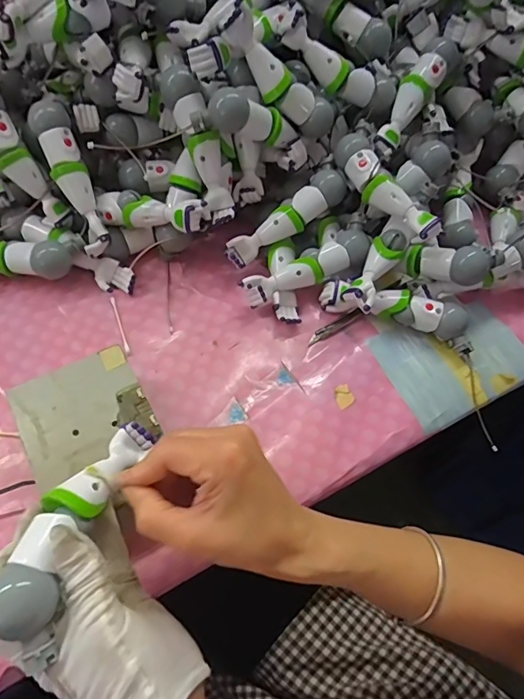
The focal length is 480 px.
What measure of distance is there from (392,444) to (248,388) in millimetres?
136

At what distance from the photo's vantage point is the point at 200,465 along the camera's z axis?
264mm

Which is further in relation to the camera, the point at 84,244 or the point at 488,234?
the point at 488,234

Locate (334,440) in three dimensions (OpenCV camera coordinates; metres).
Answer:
(0.063, 0.079, 0.412)

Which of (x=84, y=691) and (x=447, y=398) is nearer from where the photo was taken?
(x=84, y=691)

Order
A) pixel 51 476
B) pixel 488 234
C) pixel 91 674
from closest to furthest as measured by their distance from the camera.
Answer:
pixel 91 674, pixel 51 476, pixel 488 234

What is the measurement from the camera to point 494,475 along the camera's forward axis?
3.322 feet

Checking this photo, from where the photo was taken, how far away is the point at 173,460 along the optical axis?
270 mm

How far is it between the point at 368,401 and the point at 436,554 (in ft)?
0.497

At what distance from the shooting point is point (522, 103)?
0.503m

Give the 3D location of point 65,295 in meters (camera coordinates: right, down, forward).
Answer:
(-0.198, -0.054, 0.479)

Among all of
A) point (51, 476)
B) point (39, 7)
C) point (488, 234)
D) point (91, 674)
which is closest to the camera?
point (91, 674)

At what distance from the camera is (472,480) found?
1058 mm

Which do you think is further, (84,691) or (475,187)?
(475,187)

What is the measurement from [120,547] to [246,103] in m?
0.372

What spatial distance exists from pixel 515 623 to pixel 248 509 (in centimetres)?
19.1

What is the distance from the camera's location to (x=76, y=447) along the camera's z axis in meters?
0.343

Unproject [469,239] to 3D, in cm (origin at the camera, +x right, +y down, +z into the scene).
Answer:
(22.7, -12.0, 52.1)

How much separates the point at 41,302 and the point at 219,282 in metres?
0.179

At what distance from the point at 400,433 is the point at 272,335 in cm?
15.1

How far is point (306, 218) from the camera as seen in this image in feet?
1.575

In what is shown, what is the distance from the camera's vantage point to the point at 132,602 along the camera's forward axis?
29.1 cm

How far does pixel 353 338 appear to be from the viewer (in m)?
0.470
